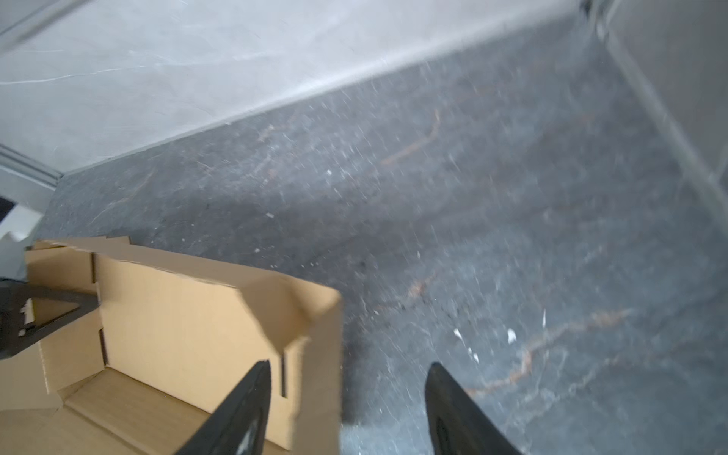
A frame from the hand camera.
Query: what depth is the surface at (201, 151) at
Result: 495 mm
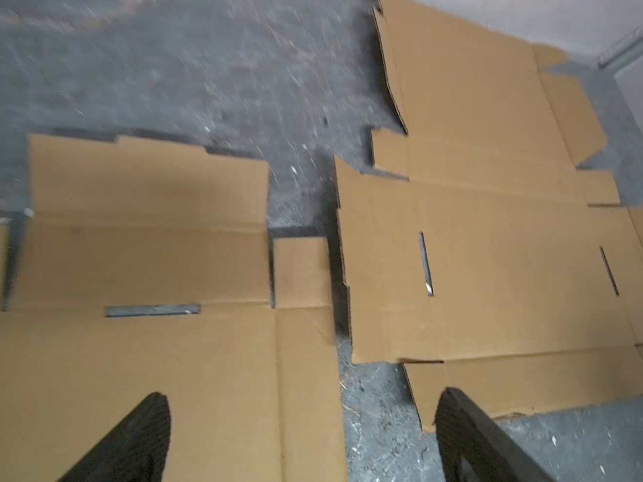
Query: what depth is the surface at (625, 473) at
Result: 336 mm
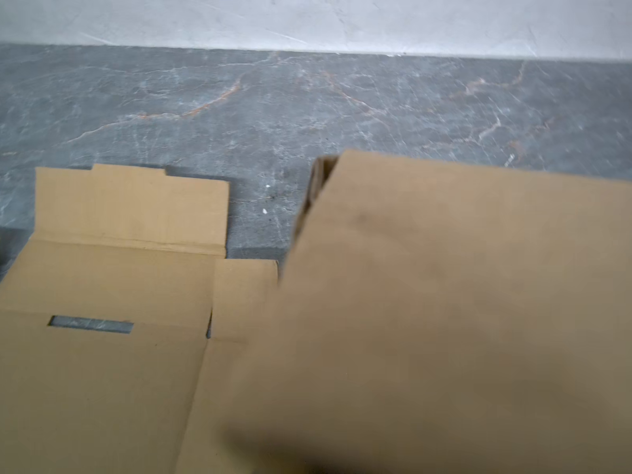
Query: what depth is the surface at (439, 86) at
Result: 289 mm
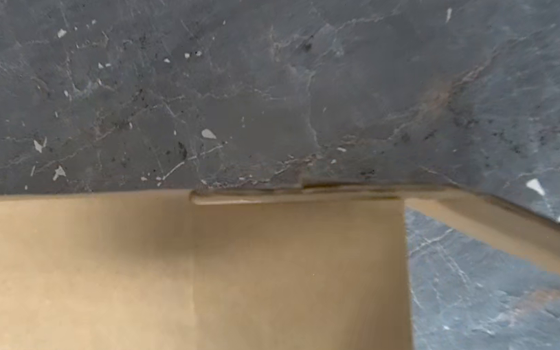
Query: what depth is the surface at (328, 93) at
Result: 265 mm
